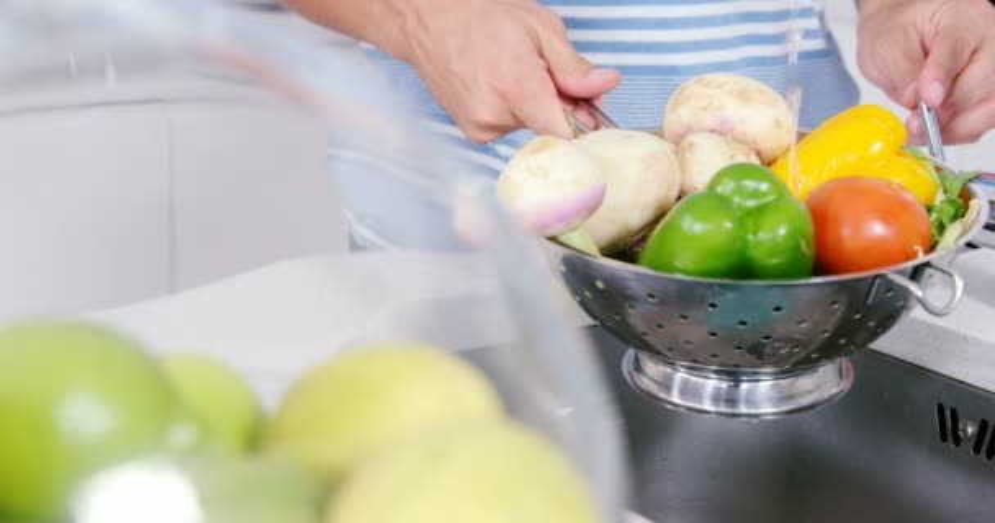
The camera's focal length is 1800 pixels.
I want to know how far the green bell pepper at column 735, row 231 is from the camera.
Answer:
92.5 centimeters.
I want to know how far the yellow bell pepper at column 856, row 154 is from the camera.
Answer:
105.1 centimeters.
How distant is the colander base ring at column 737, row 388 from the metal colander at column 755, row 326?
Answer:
6.2 centimeters.
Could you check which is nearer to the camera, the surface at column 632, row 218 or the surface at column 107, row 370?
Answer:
The surface at column 107, row 370.
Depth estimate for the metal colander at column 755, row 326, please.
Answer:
89.3 centimeters.
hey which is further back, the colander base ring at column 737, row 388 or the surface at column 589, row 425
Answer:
The colander base ring at column 737, row 388.
